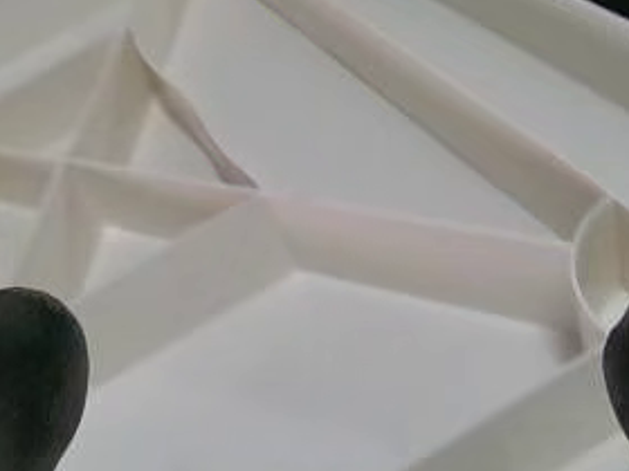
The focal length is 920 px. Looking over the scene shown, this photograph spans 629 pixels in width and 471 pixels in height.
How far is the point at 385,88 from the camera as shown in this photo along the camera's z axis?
0.981ft

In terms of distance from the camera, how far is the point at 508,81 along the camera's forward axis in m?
0.272

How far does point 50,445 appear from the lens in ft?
0.291

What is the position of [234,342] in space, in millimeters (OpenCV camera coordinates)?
(-22, 29, 245)

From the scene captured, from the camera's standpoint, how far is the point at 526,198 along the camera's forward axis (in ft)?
0.794

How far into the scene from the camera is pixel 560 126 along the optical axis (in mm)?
249

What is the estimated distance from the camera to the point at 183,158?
1.060 ft

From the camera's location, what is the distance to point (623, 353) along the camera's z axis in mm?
100

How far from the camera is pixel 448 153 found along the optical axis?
268 millimetres

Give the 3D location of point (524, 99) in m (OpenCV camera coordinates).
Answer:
(0.059, -0.038, 0.263)

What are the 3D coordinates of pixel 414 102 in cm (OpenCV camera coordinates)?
(3.1, -4.1, 28.6)

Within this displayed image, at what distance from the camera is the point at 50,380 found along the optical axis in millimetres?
89
